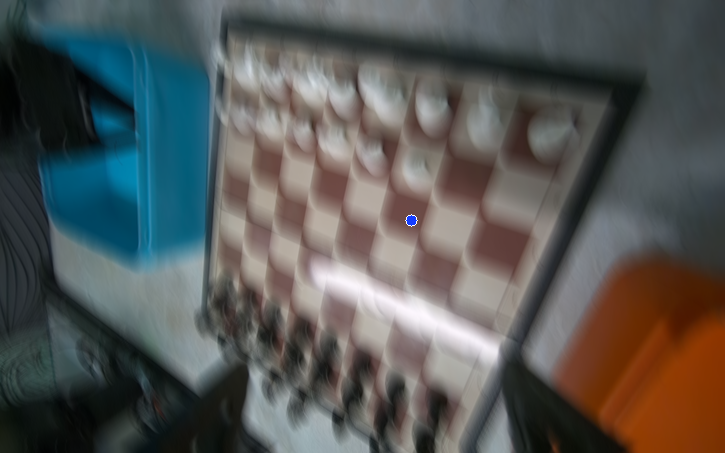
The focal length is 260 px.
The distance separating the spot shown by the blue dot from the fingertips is 10.3cm.
